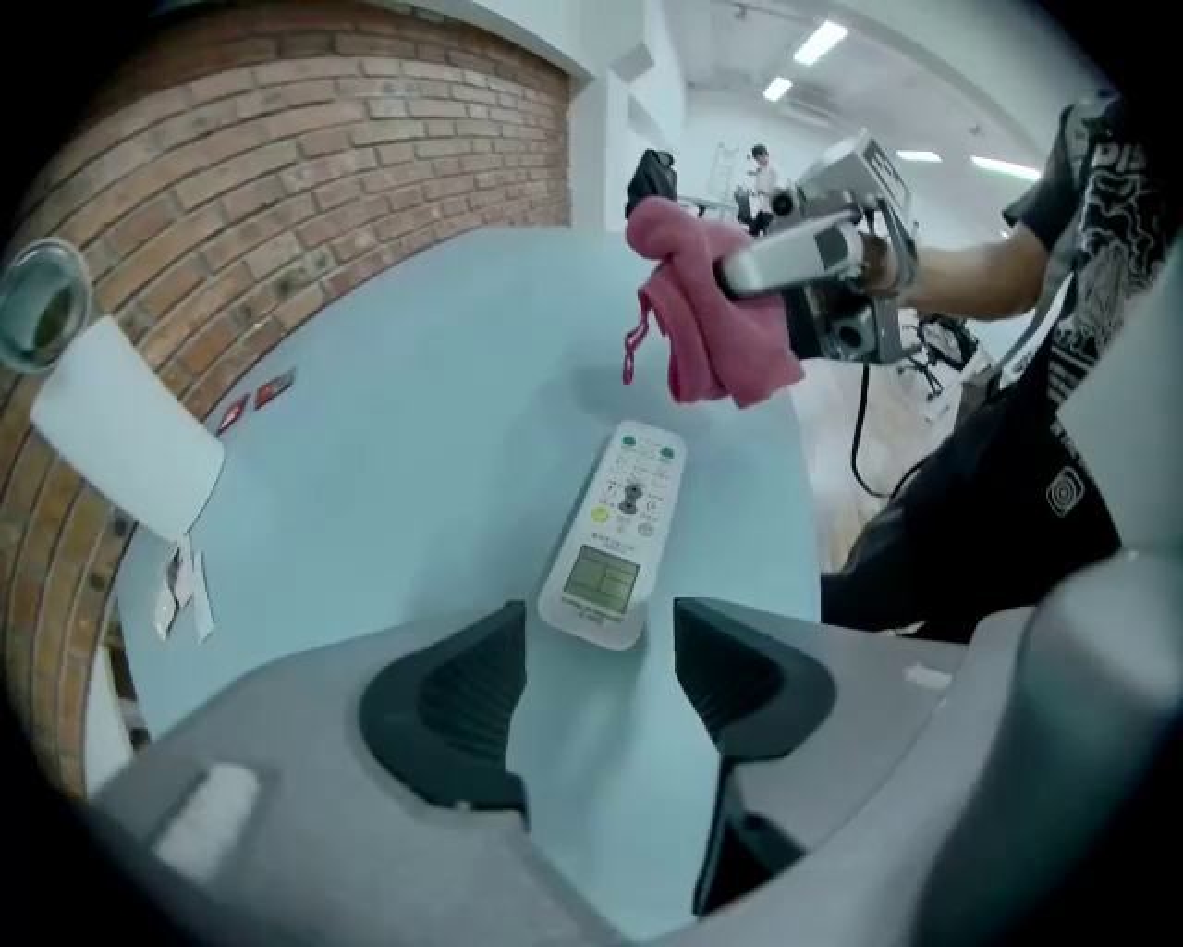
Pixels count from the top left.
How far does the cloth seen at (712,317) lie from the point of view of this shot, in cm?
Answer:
11.8 centimeters
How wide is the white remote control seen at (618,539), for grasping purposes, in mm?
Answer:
48 millimeters
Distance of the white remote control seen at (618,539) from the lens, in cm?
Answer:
13.8 centimeters
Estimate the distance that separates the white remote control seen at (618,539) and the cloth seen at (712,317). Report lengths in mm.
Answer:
118 millimeters
